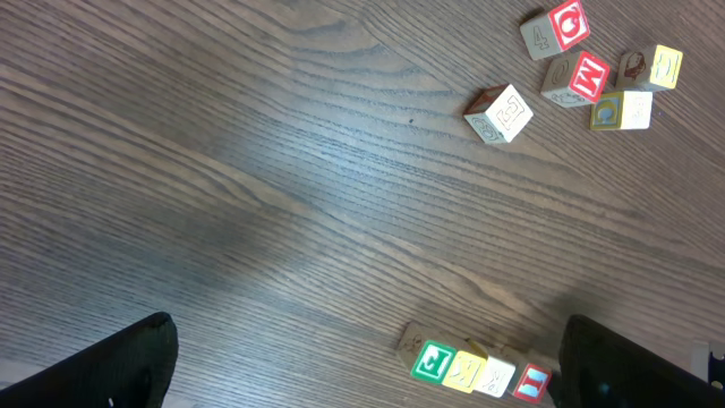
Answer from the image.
Q: Is the pale block at pixel column 500, row 113 hovering to the left of the claw?
A: No
Q: The green block at pixel column 432, row 366: move left or right to align with the gripper?
A: Left
Q: Judging by the image, which way, down or up, should the yellow block at pixel column 467, row 366 go to reach the pale block at pixel column 500, row 113?
A: Up
